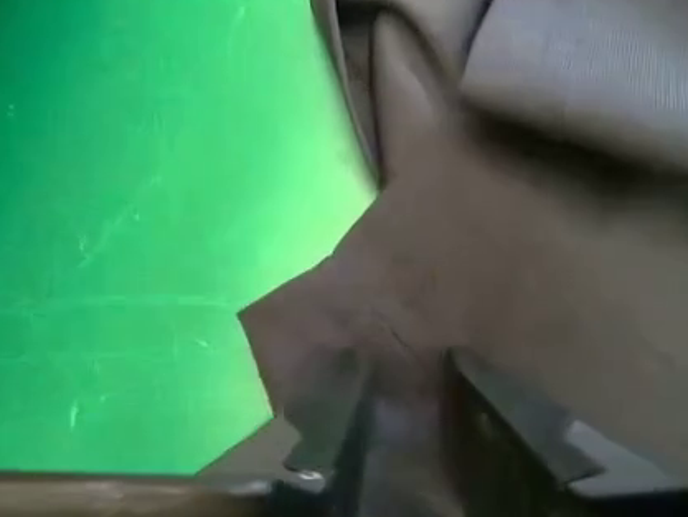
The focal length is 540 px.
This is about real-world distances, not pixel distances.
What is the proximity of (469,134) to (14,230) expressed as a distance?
0.11 metres

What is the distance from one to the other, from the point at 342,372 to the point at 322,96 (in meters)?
0.07

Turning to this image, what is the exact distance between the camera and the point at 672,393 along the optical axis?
10.9cm

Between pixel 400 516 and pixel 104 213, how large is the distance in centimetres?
9.8

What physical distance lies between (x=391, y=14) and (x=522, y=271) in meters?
0.07

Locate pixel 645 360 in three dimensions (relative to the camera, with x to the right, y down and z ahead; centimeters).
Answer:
(6.3, 2.1, 11.1)

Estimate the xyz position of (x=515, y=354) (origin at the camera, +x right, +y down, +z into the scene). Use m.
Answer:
(0.037, 0.021, 0.114)

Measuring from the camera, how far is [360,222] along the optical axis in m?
0.12

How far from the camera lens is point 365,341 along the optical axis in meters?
0.12

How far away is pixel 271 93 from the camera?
13.5 centimetres

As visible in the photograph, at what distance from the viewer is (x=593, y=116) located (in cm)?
11.4

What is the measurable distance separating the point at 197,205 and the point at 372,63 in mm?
55

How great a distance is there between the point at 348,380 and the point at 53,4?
0.14m

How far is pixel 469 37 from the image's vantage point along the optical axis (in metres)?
0.12

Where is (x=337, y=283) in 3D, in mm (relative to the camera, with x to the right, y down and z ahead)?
(-2, 6, 121)

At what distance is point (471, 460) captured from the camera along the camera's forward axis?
85 mm

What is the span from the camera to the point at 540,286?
0.380 feet

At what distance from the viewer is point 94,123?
0.14 meters
